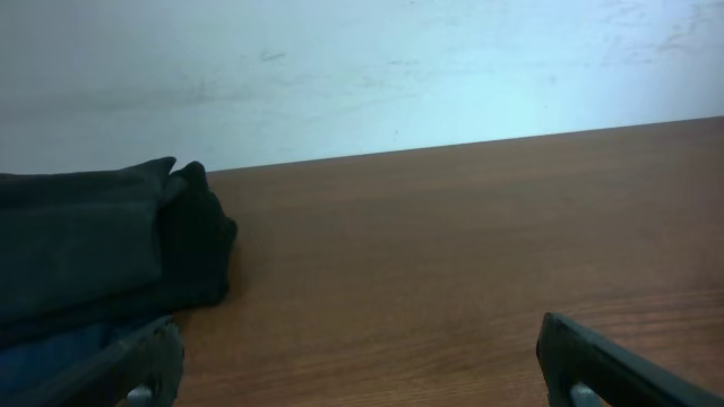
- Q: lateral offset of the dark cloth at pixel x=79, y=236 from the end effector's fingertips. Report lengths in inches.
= left: 8
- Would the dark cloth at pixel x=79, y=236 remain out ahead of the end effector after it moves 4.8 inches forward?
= Yes
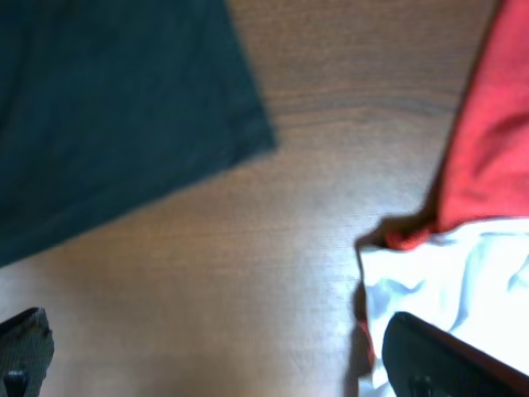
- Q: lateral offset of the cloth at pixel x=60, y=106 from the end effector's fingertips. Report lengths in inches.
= left: 4
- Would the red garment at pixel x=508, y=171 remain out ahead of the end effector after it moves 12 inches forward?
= No
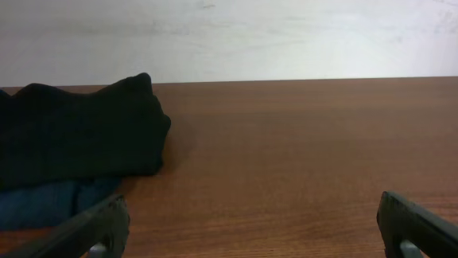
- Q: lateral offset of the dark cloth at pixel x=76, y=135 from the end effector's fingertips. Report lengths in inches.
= left: 10
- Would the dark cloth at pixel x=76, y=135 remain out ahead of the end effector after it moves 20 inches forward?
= No
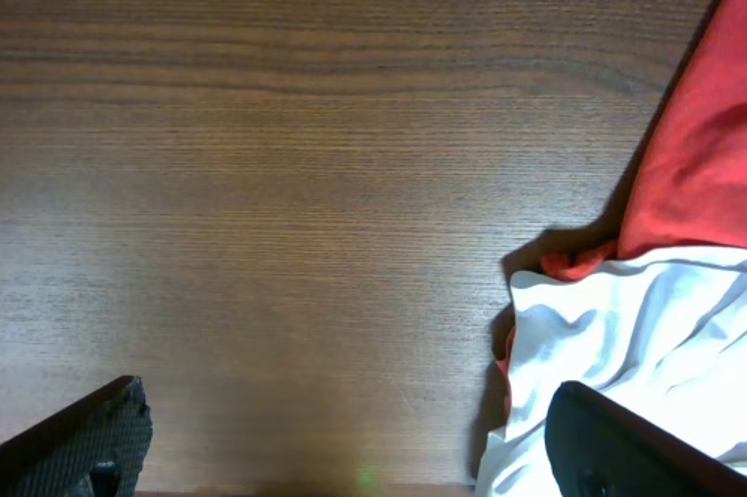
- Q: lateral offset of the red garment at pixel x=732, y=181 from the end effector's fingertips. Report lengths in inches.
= right: 7
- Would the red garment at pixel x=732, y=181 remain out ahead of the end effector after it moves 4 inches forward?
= Yes
